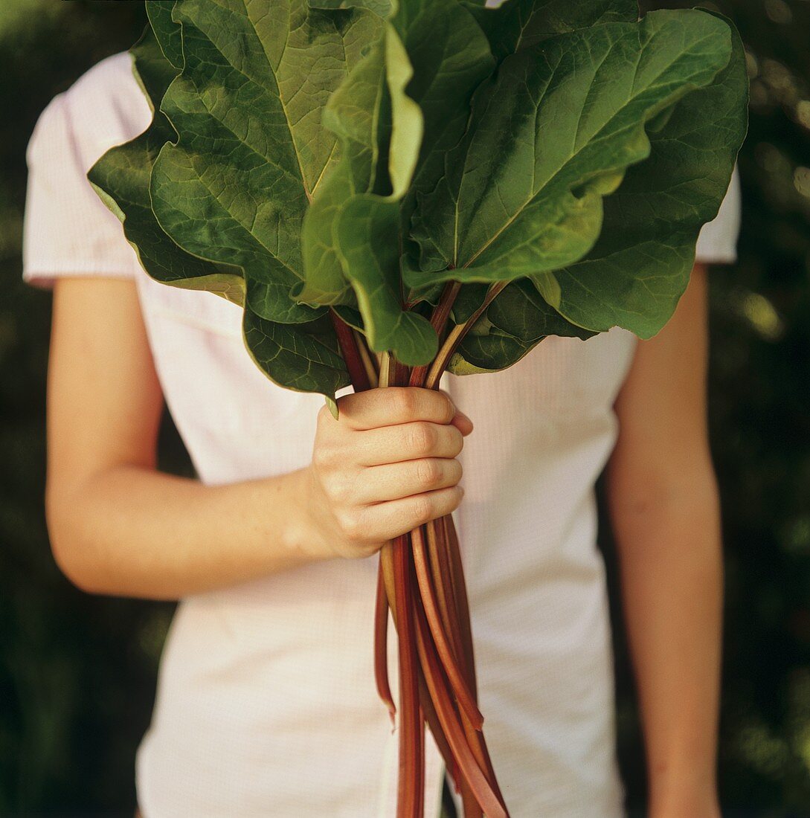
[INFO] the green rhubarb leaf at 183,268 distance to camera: 88.8 cm
